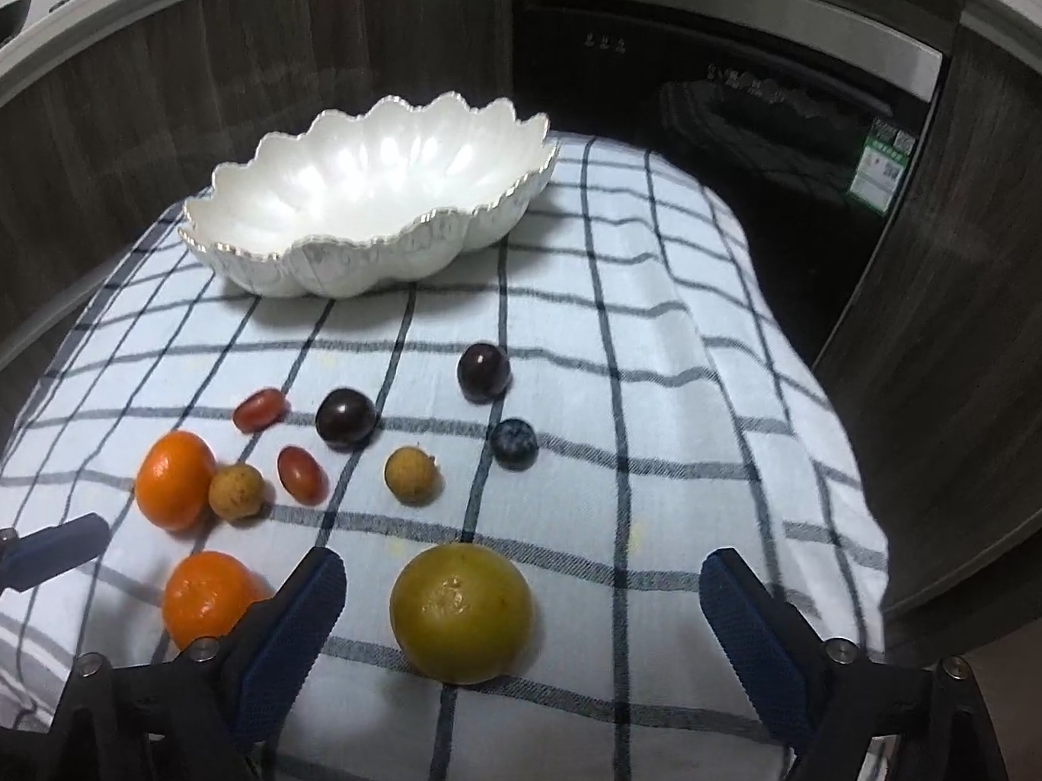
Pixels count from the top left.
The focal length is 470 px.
### open gripper how much for the blueberry seen at 513,442?
2.0 cm

### Pick the nearer of the blue-checked cloth and the white scalloped bowl.
the blue-checked cloth

### the depth at the blueberry seen at 513,442?
19.9 cm

